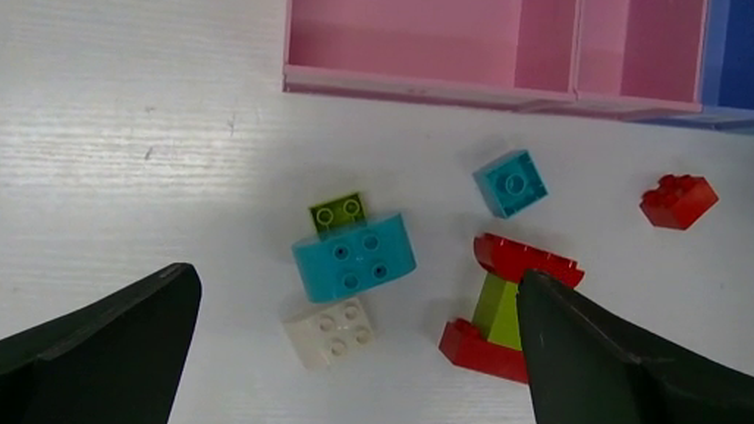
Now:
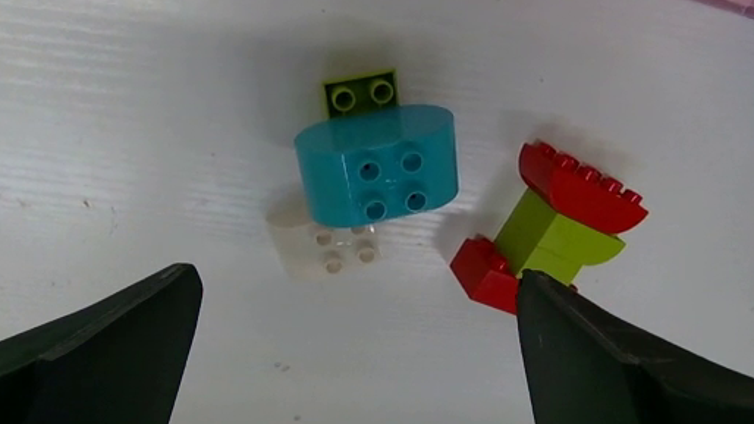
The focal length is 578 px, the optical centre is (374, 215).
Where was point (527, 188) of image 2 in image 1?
[486, 273]
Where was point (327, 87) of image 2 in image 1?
[312, 210]
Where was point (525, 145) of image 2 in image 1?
[476, 238]
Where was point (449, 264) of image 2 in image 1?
[438, 346]
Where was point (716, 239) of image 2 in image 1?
[672, 300]
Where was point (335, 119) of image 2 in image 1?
[321, 232]
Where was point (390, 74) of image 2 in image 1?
[356, 194]
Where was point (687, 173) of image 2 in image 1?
[621, 245]
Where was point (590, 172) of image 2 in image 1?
[525, 246]
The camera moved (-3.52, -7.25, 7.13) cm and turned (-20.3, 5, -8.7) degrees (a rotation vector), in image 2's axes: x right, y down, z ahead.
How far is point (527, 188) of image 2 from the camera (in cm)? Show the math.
Match in image 1: (486, 273)
Lens distortion: small
Corrected for the turn = (486, 273) rotated by (20.3, -5, 8.7) degrees = (442, 79)
Parallax in y = 79 - 188 = -109 px
Pixels from centre = 79 - 215 = -136 px
Depth = (focal length * move down - pixels from centre * move ahead) / parallax = (578 * (-7.25) - (-136) * 7.13) / (-109) = (-4190.5 - (-969.68)) / (-109) = -3220.82 / (-109) = 29.5 cm
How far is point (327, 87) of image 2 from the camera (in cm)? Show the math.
Match in image 1: (312, 210)
Lens distortion: small
Corrected for the turn = (312, 210) rotated by (20.3, -5, 8.7) degrees = (272, -20)
Parallax in y = -20 - 87 = -107 px
Pixels from centre = -20 - 215 = -235 px
Depth = (focal length * move down - pixels from centre * move ahead) / parallax = (578 * (-7.25) - (-235) * 7.13) / (-107) = (-4190.5 - (-1675.55)) / (-107) = -2514.95 / (-107) = 23.5 cm
